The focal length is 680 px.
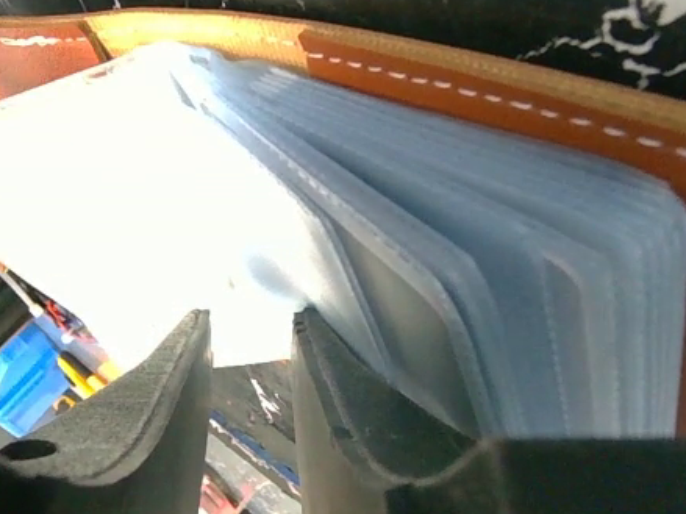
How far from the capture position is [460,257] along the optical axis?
0.222 ft

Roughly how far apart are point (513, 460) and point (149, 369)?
0.077 metres

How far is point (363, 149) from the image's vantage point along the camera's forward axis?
0.246ft

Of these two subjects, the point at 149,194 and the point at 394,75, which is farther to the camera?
the point at 149,194

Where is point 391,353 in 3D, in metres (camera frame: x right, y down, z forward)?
(0.006, 0.014, 0.098)

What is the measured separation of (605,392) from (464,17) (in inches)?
1.59

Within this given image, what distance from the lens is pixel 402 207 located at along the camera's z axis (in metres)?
0.073

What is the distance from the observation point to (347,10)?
0.077m

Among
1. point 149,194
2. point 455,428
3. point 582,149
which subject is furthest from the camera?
point 149,194

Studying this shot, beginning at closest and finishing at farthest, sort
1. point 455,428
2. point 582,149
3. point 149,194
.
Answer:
point 582,149 → point 455,428 → point 149,194

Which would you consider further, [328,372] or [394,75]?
[328,372]

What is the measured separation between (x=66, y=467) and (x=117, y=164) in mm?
70

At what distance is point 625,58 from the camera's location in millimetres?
62

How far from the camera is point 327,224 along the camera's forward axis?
3.25 inches

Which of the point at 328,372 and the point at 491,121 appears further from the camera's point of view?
the point at 328,372

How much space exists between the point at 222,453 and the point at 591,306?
18.72 inches

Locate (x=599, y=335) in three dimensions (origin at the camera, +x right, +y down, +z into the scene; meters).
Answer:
(0.023, 0.007, 0.065)

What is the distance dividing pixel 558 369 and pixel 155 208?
8.3 centimetres

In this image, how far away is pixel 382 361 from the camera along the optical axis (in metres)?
0.104

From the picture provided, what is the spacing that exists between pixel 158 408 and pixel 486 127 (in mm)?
53

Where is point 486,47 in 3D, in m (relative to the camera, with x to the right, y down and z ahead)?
(0.014, -0.021, 0.070)

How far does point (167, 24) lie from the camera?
95 mm

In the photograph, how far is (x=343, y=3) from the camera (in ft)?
0.253
